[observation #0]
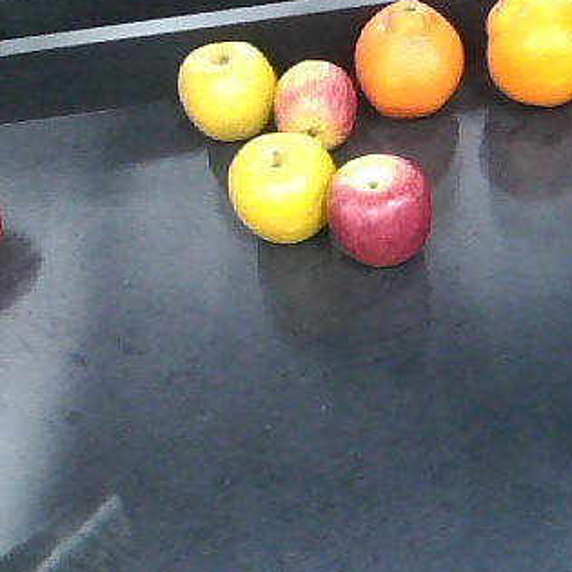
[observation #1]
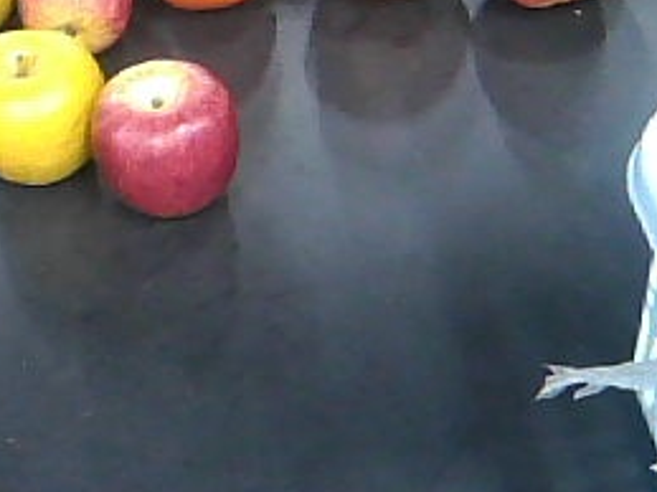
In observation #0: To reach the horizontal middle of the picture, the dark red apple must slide left.
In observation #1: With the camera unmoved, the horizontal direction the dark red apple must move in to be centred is right.
